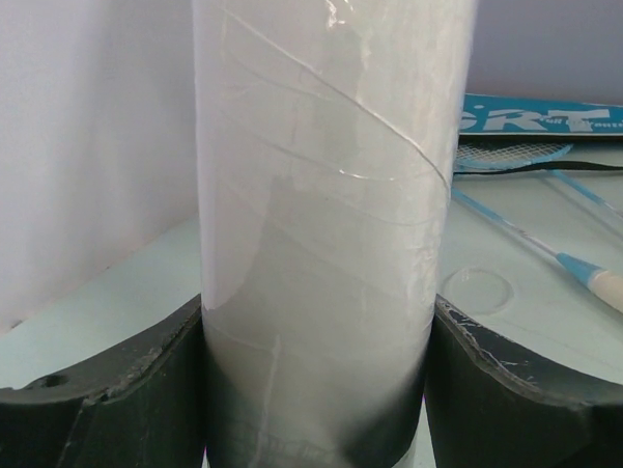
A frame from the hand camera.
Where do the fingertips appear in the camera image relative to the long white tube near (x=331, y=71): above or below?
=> The fingertips appear below the long white tube near (x=331, y=71) in the camera image.
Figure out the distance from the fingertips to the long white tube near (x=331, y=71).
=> Measured at the fingertips, my distance to the long white tube near (x=331, y=71) is 8.7 cm.
